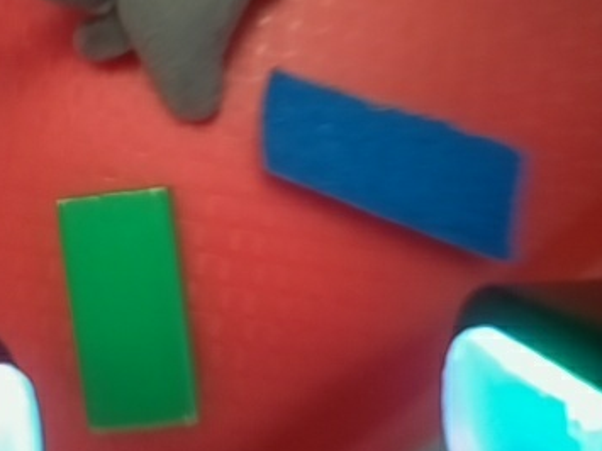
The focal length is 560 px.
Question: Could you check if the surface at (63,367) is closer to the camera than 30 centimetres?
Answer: Yes.

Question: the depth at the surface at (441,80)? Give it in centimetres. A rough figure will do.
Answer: 15 centimetres.

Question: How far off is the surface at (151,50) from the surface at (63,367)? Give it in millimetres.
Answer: 90 millimetres.

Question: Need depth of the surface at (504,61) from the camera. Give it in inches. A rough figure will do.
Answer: 6 inches.

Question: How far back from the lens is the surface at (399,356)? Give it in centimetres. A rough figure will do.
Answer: 16 centimetres.

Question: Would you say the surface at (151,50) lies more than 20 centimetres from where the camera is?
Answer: No.

